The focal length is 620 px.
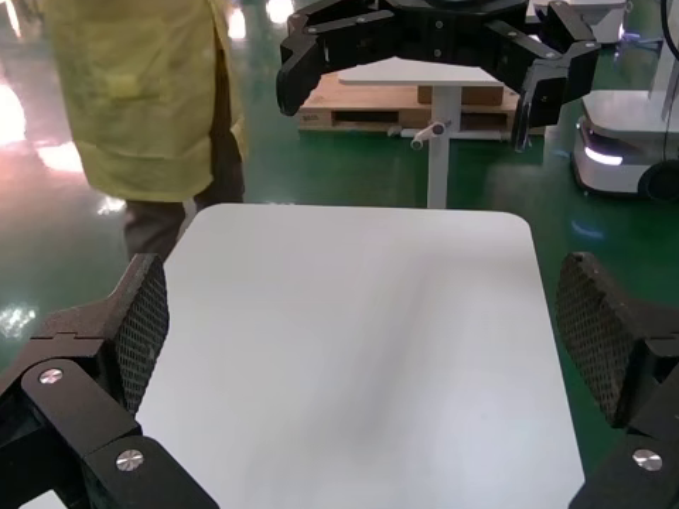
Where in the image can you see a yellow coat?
(122,47)

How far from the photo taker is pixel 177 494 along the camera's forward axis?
82 mm

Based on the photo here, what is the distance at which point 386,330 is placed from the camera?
0.735 m

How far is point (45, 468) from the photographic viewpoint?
103 millimetres

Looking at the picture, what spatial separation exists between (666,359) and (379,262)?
0.725 metres

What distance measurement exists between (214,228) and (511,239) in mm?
431

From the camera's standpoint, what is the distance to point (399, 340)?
721 millimetres

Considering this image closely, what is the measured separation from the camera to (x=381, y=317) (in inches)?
29.64

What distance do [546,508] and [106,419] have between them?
54.6cm

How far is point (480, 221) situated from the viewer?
0.933m

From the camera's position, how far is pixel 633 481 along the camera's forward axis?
0.274 ft

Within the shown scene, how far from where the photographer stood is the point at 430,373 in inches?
26.76

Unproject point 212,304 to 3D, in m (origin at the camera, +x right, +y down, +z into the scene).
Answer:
(-0.158, 0.062, 0.759)

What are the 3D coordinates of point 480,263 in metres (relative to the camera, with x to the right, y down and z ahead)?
(0.191, 0.012, 0.849)

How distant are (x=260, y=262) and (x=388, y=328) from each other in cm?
20.4
